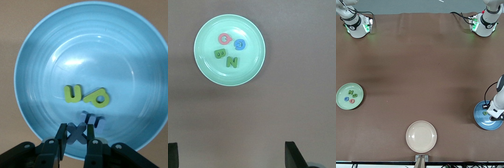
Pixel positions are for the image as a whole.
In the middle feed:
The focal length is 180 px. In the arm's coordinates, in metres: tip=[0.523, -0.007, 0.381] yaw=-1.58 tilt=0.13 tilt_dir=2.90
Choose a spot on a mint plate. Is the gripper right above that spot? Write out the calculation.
Mint plate: at (242, 76)
Where the gripper would land: (242, 69)
Gap right in the image ≈ 0.001 m
Gap up in the image ≈ -0.020 m
Image right, in the arm's axes = (cos(yaw), sin(yaw)) = (cos(-1.58), sin(-1.58)) = (-0.009, -1.000)
Image up, in the arm's axes = (-sin(yaw), cos(yaw)) = (1.000, -0.009)
Move = gap right × image right + gap up × image up = 0.001 × (-0.009, -1.000) + (-0.020) × (1.000, -0.009) = (-0.020, -0.001) m
Goal = tip + move = (0.523, -0.007) + (-0.020, -0.001) = (0.503, -0.008) m
Length of the move = √((-0.020)² + (-0.001)²) = 0.02002 m
Lined up (within 0.02 m)? 0.02002 ≥ 0.02, so no
